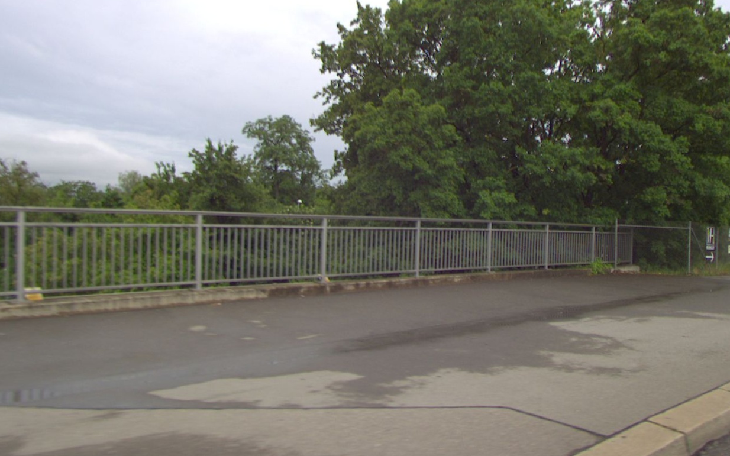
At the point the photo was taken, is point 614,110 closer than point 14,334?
No

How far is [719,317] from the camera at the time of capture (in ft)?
27.4

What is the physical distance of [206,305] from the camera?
8.56m

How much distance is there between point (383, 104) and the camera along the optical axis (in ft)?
53.6

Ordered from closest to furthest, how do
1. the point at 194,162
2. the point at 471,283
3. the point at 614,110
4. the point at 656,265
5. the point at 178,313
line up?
the point at 178,313, the point at 471,283, the point at 614,110, the point at 656,265, the point at 194,162

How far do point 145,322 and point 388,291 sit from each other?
4.62 metres

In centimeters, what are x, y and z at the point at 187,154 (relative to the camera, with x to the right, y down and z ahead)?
(-1081, -431, 3598)

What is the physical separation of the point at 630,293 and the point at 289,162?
191ft

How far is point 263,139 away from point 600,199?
5569 cm

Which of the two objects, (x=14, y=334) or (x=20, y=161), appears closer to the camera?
(x=14, y=334)

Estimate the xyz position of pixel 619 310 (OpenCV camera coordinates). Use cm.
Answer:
(400, 125, 921)

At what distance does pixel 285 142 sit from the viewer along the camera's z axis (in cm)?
7265

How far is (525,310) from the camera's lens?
29.7ft

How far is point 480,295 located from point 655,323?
10.2 feet

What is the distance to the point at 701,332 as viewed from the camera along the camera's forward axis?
23.5 feet

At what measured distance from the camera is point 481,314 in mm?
8486

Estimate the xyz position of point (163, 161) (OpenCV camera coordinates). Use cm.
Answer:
(-1239, -393, 3628)

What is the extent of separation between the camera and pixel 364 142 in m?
17.0

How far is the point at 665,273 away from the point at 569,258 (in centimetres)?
260

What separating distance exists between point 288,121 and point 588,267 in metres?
58.6

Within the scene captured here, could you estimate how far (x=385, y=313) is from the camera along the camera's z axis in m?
8.26

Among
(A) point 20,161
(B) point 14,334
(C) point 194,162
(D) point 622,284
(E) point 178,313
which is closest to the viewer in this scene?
(B) point 14,334

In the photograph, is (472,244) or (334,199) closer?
(472,244)
